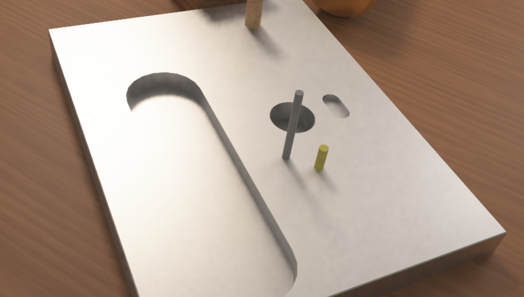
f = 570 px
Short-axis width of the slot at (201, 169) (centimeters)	4.1 centimetres
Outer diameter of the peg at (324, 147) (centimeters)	0.5 centimetres
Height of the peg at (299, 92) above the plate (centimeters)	4.2 centimetres
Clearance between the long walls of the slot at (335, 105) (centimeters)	1.0 centimetres
